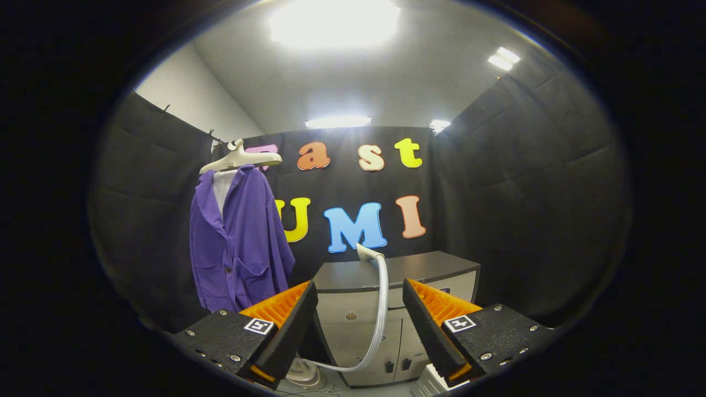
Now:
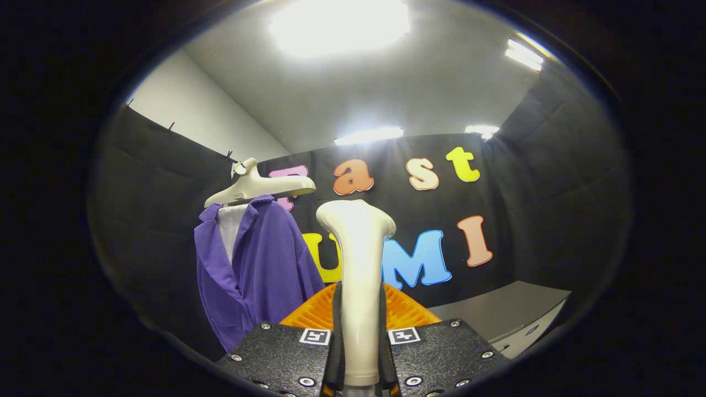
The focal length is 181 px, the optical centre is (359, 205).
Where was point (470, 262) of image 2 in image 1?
[405, 234]
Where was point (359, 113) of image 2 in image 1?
[331, 103]
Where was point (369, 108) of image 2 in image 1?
[342, 96]
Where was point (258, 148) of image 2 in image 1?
[237, 127]
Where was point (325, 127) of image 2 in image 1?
[298, 113]
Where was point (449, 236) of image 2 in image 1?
[386, 209]
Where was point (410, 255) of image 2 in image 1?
[353, 221]
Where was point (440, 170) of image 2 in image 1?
[387, 156]
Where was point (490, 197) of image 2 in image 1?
[428, 182]
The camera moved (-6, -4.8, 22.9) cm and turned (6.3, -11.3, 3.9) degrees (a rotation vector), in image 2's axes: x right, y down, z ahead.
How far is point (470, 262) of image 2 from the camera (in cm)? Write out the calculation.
In image 1: (405, 234)
Lens distortion: too large to triangulate
Depth ~ 73.7 cm
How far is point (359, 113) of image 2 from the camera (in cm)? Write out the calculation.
In image 1: (331, 103)
Lens distortion: too large to triangulate
Depth ~ 230.1 cm
